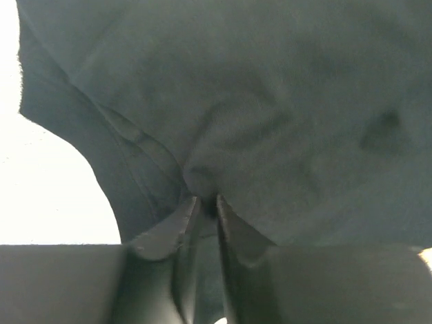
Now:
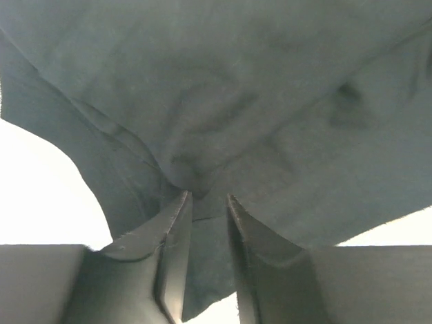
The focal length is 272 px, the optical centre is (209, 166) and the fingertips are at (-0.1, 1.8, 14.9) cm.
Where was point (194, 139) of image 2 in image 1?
[220, 153]
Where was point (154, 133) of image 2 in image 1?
[179, 144]
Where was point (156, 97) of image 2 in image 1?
[186, 107]
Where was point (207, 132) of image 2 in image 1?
[234, 147]
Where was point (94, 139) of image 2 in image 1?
[113, 142]
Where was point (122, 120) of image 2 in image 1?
[148, 128]
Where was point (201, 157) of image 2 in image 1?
[225, 170]
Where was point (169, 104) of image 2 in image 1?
[198, 116]
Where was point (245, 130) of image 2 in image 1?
[274, 148]
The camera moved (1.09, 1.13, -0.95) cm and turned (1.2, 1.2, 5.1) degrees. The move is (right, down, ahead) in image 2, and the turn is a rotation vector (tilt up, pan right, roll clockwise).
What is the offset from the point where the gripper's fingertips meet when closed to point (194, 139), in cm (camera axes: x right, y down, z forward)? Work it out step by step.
In image 1: (220, 153)
Lens distortion: small
Corrected for the turn = (220, 153) rotated by (-1.2, -1.2, -5.1) degrees = (213, 158)
Disparity in x = 213 - 194 = 19 px
Pixels from centre = 213 - 209 = 4 px
Depth = (focal length * move right - pixels from centre * move ahead) / disparity = (272 * 1.09 - 4 * (-0.95)) / 19 = (296.48 - (-3.8)) / 19 = 300.28 / 19 = 15.8 cm
Right of the camera = (x - centre x) * depth / focal length = (194 - 209) * 15.8 / 272 = -0.9 cm
Down from the camera = (y - centre y) * depth / focal length = (139 - 166) * 15.8 / 272 = -1.6 cm
From the fingertips = (right, down, depth) - fingertips = (-0.9, -1.6, 15.8) - (-0.1, 1.8, 14.9) = (-0.8, -3.4, 0.9) cm
Between the fingers? no
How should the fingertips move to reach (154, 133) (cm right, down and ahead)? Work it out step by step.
In image 1: (179, 144)
Lens distortion: small
Corrected for the turn = (179, 144) rotated by (-1.2, -1.2, -5.1) degrees = (172, 153)
Disparity in y = 153 - 133 = 20 px
Pixels from centre = 153 - 166 = -13 px
Depth = (focal length * move down - pixels from centre * move ahead) / disparity = (272 * 1.13 - (-13) * (-0.95)) / 20 = (307.36 - 12.35) / 20 = 295.01 / 20 = 14.8 cm
Right of the camera = (x - centre x) * depth / focal length = (154 - 209) * 14.8 / 272 = -3.0 cm
Down from the camera = (y - centre y) * depth / focal length = (133 - 166) * 14.8 / 272 = -1.8 cm
From the fingertips = (right, down, depth) - fingertips = (-3.0, -1.8, 14.8) - (-0.1, 1.8, 14.9) = (-2.9, -3.6, -0.1) cm
Between the fingers? no
